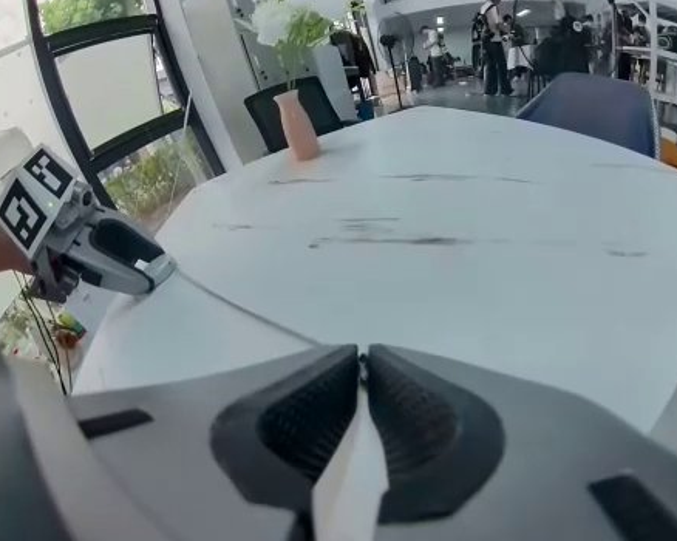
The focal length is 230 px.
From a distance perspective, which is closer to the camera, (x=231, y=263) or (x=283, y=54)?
(x=231, y=263)

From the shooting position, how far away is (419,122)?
0.417 m

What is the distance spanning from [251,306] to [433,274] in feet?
0.441

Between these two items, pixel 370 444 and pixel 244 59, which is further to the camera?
pixel 244 59

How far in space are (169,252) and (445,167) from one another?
393mm

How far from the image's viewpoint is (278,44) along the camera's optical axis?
0.241 m

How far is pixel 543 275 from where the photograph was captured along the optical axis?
0.367 feet

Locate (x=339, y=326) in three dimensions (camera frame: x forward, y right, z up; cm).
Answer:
(14.1, 0.0, -3.4)

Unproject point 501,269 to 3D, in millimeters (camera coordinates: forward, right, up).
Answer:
(127, 102, -3)

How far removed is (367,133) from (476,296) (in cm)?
45.9

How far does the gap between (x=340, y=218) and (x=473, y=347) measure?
166 mm

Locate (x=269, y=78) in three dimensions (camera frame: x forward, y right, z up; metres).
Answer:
(1.224, -0.504, 1.265)

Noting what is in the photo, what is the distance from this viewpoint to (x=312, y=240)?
0.706 feet

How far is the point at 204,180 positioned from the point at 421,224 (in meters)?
2.258

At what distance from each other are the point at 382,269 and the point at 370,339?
5.3 centimetres

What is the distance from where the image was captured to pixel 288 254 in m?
0.211

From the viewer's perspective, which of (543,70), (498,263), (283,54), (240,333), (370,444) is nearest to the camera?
(370,444)

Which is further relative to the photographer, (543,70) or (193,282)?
(543,70)

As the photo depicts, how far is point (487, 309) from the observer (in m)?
0.114

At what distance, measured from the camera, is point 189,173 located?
1743 mm

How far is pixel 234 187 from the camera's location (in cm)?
43.4

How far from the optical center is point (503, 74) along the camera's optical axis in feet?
6.703

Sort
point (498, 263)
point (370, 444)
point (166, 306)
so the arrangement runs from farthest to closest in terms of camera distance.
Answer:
point (166, 306), point (498, 263), point (370, 444)
